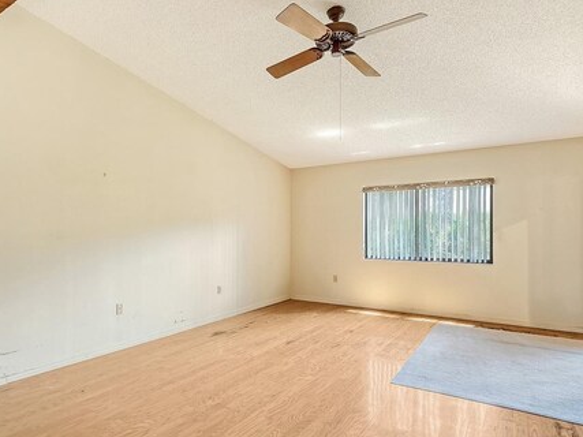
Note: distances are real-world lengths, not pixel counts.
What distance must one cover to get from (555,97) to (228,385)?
4.05 meters

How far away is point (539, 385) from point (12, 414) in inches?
155

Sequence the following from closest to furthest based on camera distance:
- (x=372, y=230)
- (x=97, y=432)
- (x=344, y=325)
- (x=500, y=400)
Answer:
(x=97, y=432) < (x=500, y=400) < (x=344, y=325) < (x=372, y=230)

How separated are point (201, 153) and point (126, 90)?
4.21 feet

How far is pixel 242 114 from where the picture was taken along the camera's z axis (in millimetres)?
4985

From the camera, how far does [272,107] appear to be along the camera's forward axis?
4713 millimetres

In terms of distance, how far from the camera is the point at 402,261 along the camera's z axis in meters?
6.12

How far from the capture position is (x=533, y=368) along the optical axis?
3.70 m

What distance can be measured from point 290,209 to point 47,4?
4.73 metres

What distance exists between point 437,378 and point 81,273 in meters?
3.34

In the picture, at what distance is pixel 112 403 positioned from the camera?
2.69 m

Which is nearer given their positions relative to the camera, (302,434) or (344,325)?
(302,434)

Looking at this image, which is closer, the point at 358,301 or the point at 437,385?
the point at 437,385

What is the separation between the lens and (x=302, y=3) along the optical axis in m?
2.93

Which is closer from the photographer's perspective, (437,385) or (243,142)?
(437,385)

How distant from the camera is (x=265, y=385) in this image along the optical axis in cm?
310

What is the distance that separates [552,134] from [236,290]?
4504mm

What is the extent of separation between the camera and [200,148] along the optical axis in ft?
16.7

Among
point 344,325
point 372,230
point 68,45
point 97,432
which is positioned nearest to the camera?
point 97,432

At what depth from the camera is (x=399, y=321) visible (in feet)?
17.9

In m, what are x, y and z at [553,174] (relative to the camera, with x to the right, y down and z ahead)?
(3.25, -0.55, 5.22)

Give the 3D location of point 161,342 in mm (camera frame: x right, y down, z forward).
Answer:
(-1458, 1381, 4215)

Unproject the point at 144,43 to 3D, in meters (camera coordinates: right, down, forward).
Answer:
(-1.42, -1.68, 3.64)
